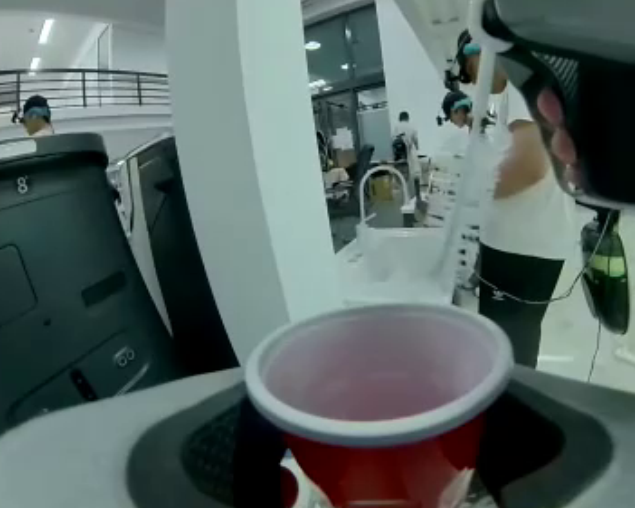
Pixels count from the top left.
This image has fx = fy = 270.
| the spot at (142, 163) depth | 34.9 in |
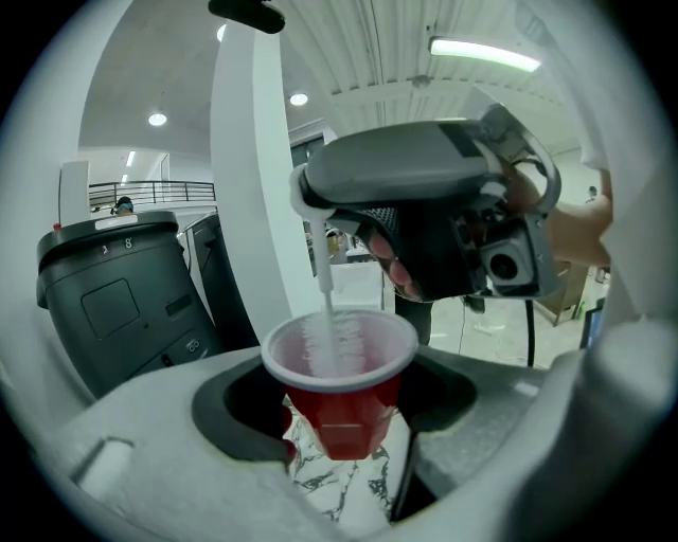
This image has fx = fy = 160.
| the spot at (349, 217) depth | 3.0 in |
